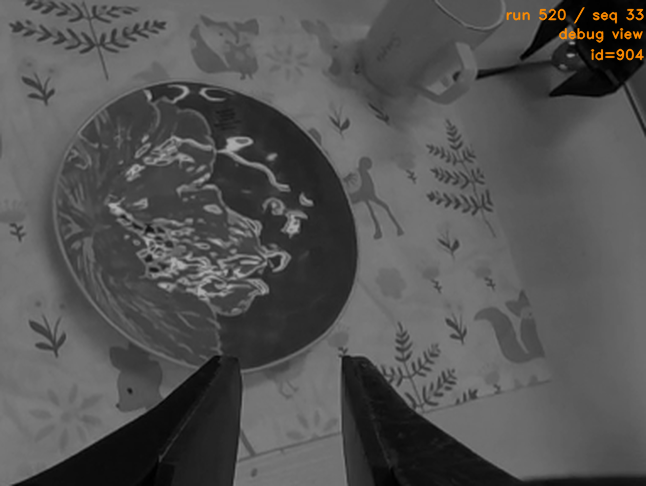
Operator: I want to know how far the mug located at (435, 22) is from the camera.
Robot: 51.8cm
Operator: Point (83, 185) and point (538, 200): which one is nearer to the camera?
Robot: point (83, 185)
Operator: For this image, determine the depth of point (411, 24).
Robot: 53.2cm
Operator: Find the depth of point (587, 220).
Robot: 66.8cm
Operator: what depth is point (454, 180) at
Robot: 59.9cm
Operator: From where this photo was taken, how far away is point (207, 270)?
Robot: 44.9cm
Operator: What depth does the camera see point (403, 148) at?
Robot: 58.4cm
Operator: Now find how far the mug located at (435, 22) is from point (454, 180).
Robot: 14.1cm
